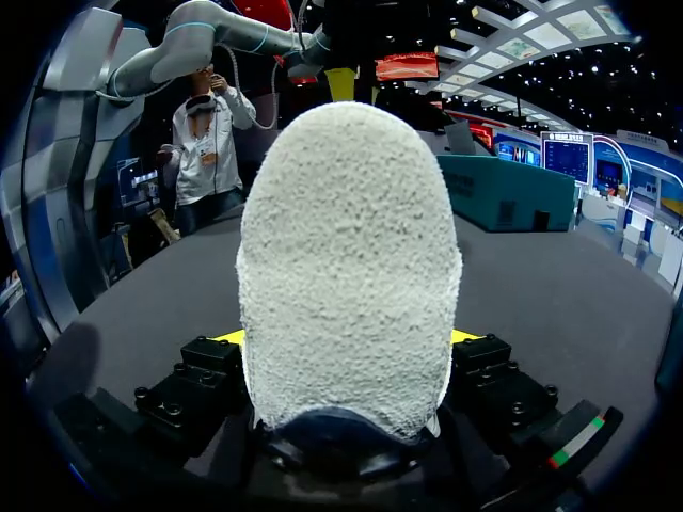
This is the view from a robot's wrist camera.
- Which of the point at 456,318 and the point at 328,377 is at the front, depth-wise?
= point at 328,377
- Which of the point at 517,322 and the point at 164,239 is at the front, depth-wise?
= point at 517,322
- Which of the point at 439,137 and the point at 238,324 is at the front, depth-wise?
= point at 238,324
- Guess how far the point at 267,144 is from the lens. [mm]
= 2356
